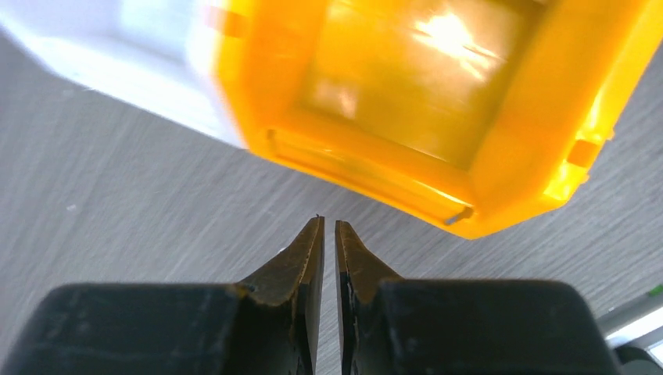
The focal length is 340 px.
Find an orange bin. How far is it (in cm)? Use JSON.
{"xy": [442, 103], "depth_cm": 17.4}
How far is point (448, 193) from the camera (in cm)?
14.9
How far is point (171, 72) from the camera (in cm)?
18.1
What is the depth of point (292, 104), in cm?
18.1
